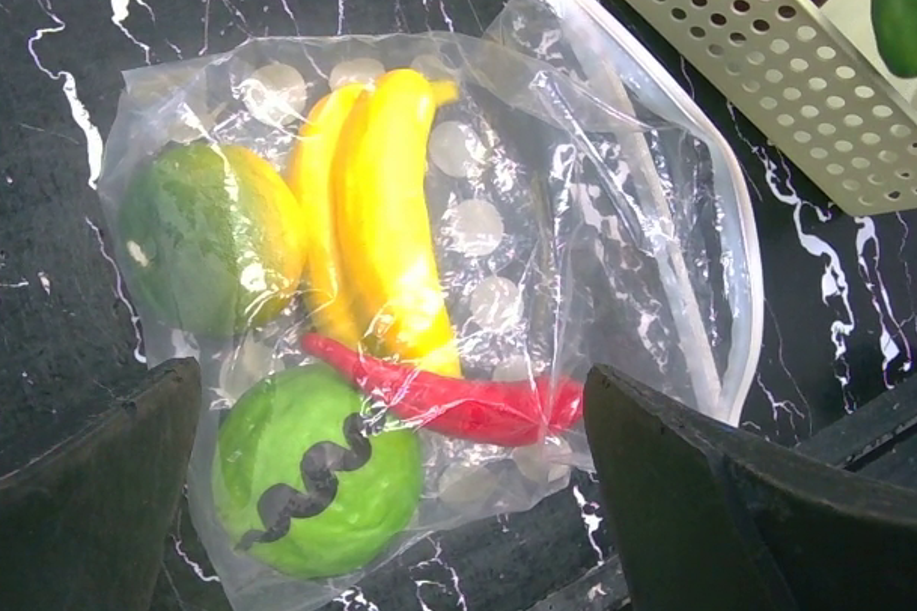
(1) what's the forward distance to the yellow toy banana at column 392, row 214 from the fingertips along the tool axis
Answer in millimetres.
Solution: ~101 mm
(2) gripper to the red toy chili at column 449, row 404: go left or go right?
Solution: Right
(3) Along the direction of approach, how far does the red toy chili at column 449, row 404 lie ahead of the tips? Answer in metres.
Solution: ~0.044 m
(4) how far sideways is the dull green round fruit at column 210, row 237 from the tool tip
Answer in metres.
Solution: Left 0.063 m
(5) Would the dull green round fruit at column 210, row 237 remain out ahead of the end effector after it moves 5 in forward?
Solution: Nope
